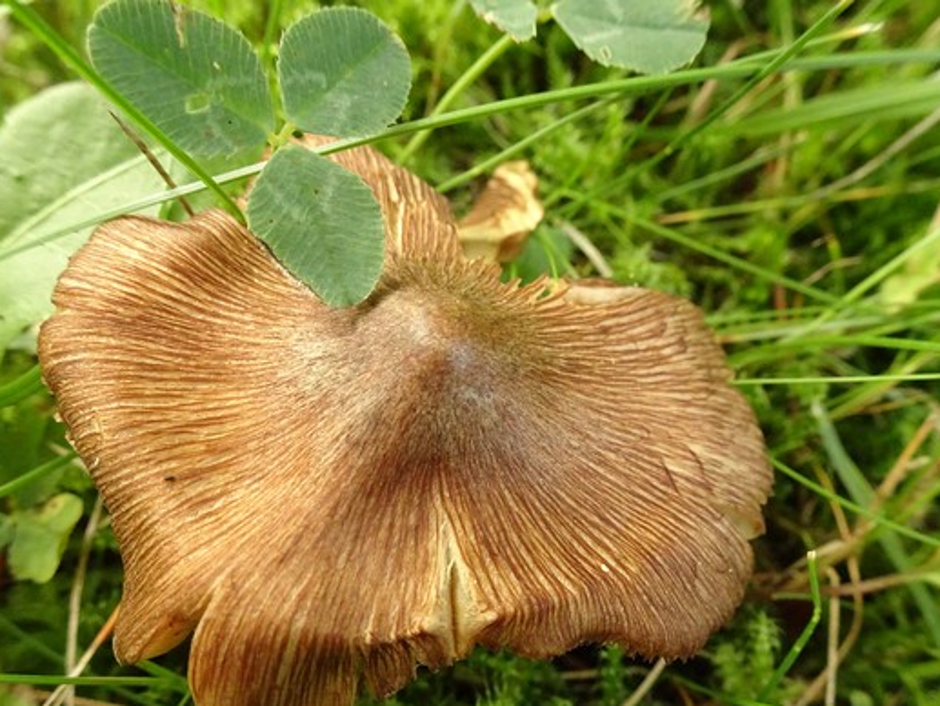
Width of the broad green leaf near (319,224) please. [inches] Answer in JSON.
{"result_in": 0.4}
